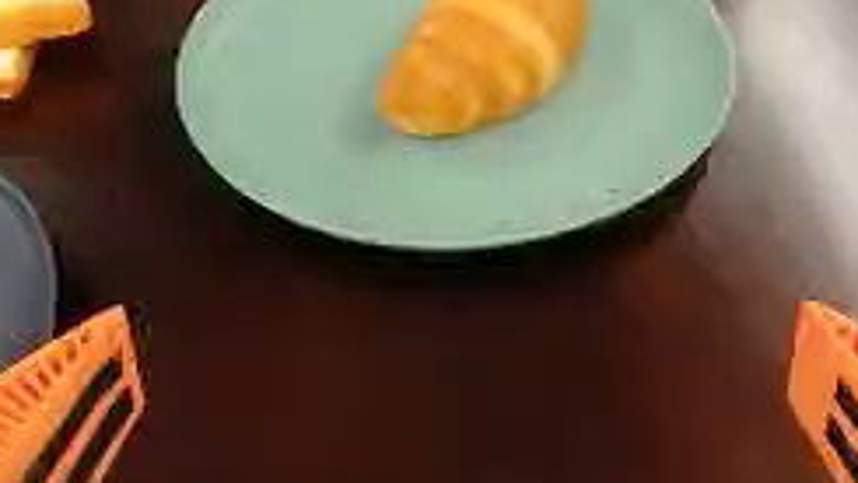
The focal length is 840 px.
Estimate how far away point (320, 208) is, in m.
0.320
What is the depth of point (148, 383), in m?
0.280
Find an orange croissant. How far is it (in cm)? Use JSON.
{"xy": [495, 36], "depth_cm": 35.6}
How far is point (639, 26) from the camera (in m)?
0.409
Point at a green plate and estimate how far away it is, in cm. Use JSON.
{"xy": [285, 47], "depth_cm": 40.5}
